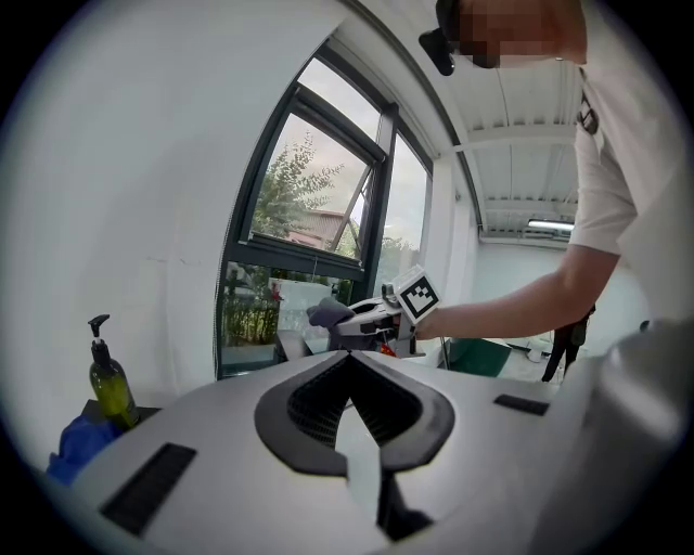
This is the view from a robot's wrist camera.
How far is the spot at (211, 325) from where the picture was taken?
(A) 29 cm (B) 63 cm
(A) 29 cm

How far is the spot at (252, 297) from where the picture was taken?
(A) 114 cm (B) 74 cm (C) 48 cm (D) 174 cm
(B) 74 cm

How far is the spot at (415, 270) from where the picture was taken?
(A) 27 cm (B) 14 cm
(A) 27 cm

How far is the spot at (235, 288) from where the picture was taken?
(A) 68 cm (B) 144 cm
(A) 68 cm

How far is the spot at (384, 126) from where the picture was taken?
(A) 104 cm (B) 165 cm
(A) 104 cm

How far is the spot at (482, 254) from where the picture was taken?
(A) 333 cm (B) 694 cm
(A) 333 cm

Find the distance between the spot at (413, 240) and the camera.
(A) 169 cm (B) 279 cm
(A) 169 cm

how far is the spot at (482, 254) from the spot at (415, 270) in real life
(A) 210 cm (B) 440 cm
(B) 440 cm

